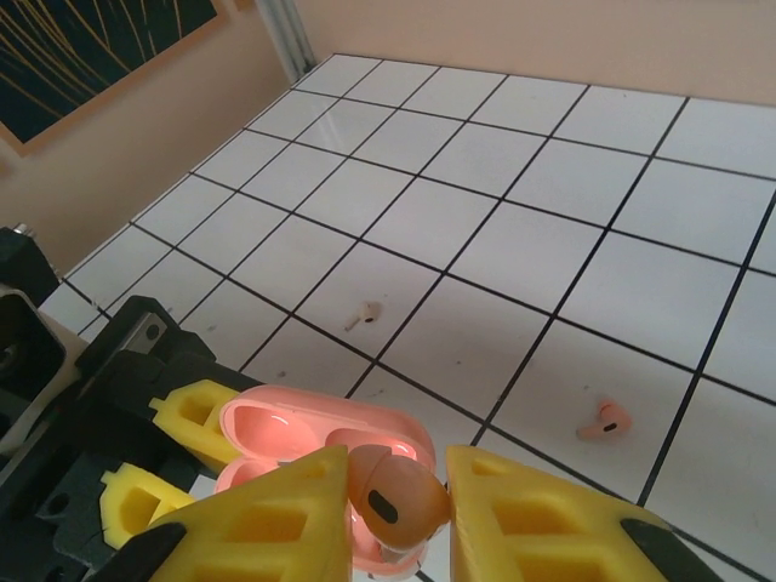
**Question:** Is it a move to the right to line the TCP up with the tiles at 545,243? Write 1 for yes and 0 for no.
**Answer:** 1

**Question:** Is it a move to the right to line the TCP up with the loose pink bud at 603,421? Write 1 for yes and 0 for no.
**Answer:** 1

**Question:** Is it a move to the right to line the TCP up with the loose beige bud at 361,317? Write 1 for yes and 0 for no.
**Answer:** 0

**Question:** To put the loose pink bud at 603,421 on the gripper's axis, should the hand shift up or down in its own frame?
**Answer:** Down.

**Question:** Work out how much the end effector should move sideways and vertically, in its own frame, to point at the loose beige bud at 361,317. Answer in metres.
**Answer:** Left 0.025 m and down 0.126 m.

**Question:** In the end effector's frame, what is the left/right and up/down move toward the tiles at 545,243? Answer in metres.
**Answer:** Right 0.131 m and down 0.069 m.

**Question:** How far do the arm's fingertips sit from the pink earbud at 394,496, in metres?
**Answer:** 0.006 m.

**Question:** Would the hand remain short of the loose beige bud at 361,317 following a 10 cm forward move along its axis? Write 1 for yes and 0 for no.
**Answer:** 1

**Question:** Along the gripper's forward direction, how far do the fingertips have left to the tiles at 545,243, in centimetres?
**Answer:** 31.8 cm.

